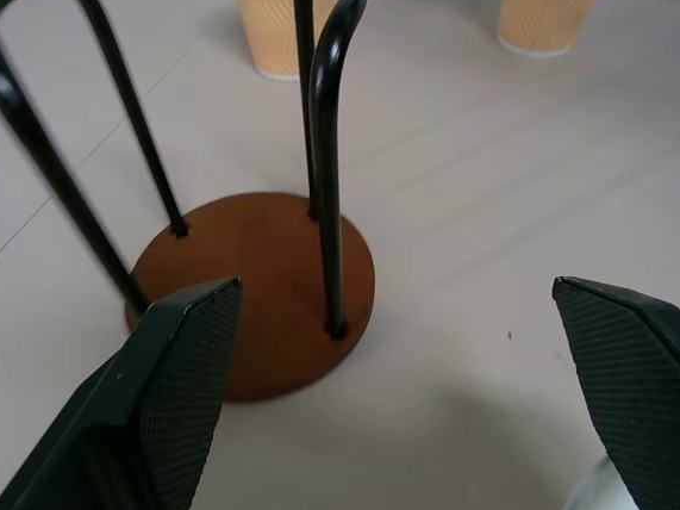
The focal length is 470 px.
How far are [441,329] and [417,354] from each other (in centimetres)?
1.5

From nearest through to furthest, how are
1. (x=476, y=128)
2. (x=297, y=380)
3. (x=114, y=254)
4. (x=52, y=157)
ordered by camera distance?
(x=52, y=157), (x=114, y=254), (x=297, y=380), (x=476, y=128)

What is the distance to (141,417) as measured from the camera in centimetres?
6.1

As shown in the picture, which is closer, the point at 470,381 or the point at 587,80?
the point at 470,381

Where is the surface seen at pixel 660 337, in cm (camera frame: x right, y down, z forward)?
(4.9, 1.3, 7.0)

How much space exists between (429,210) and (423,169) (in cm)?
3.1

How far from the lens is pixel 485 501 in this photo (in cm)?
15.4

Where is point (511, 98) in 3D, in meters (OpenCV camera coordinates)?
(0.111, -0.101, 0.300)

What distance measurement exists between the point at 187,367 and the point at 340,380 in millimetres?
118

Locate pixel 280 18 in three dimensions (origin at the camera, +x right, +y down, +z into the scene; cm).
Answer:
(-3.5, -14.1, 27.9)

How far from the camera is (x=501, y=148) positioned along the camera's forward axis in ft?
0.879

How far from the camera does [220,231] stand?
0.223 metres

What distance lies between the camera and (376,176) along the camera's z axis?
0.255 m

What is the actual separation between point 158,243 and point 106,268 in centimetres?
9.2

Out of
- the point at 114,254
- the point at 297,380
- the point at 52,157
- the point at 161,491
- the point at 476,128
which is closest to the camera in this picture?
the point at 161,491

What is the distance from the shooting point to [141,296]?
14.9cm

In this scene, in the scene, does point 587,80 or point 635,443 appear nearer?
point 635,443

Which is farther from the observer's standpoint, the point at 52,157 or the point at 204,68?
the point at 204,68

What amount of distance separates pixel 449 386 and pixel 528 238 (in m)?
0.088

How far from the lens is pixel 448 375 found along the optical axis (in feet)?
0.600

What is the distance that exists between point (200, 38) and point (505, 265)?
28.5 centimetres

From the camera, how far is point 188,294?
8.7 cm

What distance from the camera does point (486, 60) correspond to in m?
0.330
